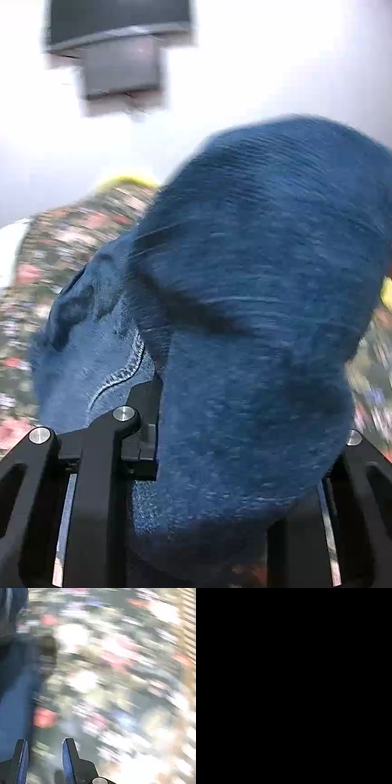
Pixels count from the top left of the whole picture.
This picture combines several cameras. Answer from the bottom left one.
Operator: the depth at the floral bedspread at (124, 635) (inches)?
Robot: 10.7 inches
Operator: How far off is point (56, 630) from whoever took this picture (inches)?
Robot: 11.1 inches
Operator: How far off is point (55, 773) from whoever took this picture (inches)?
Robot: 7.6 inches
